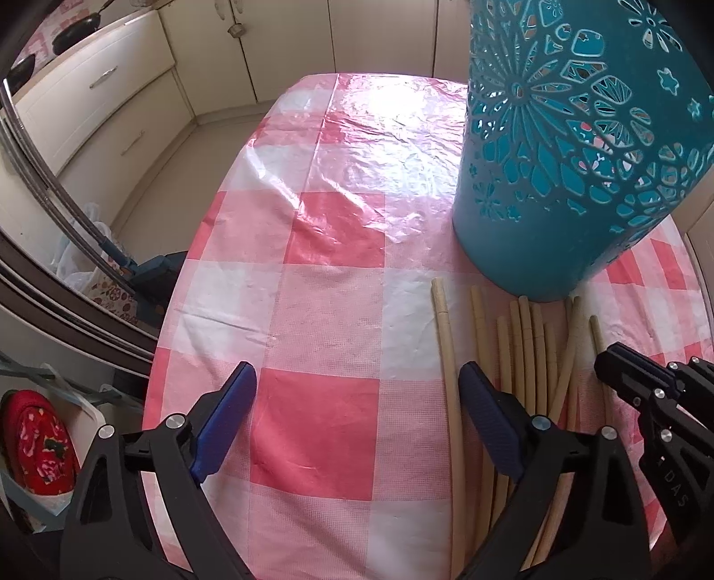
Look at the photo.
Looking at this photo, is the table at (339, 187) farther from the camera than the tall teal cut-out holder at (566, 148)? Yep
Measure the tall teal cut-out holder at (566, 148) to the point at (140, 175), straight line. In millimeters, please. 1286 millimeters
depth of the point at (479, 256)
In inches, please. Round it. 5 inches
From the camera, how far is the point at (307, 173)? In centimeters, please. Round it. 18 centimeters
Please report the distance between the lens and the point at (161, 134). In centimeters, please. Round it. 84 centimeters
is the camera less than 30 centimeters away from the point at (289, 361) Yep
